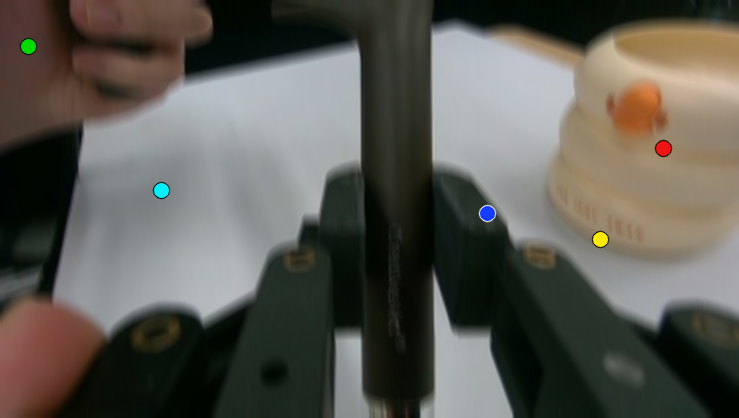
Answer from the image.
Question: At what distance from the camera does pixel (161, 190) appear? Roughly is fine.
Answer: Approx. 289 mm

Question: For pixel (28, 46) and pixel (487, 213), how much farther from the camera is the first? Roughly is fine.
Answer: Approx. 101 mm

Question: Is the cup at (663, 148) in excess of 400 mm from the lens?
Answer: No

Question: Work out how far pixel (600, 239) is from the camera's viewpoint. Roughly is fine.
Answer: Approx. 217 mm

